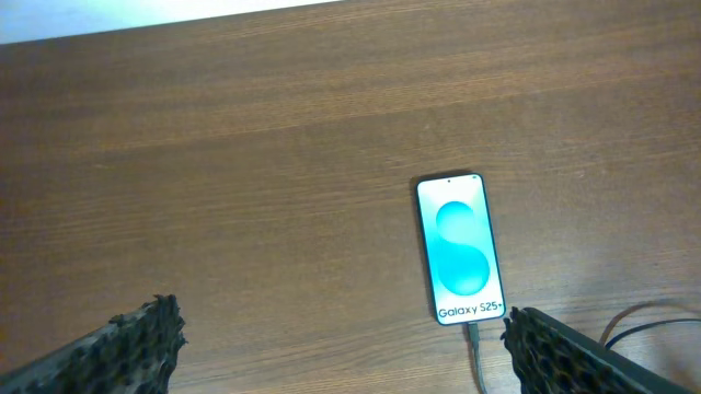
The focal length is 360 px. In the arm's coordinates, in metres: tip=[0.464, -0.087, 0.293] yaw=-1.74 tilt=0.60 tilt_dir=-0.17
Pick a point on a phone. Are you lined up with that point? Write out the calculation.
Phone: at (451, 196)
Spot straight below the gripper: (349, 267)
Error right in the image ≈ 0.113 m
Error up in the image ≈ 0.079 m
Image right, in the arm's axes = (cos(yaw), sin(yaw)) = (cos(-1.74), sin(-1.74)) = (-0.168, -0.986)
Image up, in the arm's axes = (-sin(yaw), cos(yaw)) = (0.986, -0.168)
Move = error right * image right + error up * image up = 0.113 * (-0.168, -0.986) + 0.079 * (0.986, -0.168) = (0.059, -0.125) m
Goal = tip + move = (0.464, -0.087) + (0.059, -0.125) = (0.523, -0.212) m
Length of the move = sqrt(0.059^2 + (-0.125)^2) = 0.138 m
Lined up (within 0.02 m)? 0.138 >= 0.02, so no
